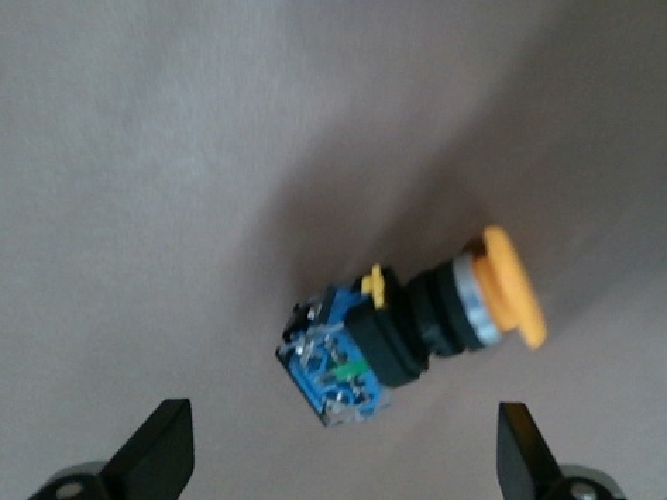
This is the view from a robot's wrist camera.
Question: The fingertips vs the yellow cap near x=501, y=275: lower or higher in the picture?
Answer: Lower.

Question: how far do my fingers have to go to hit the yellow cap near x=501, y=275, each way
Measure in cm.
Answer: 4 cm right / 4 cm up / 0 cm back.

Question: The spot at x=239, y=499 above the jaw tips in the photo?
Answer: No.

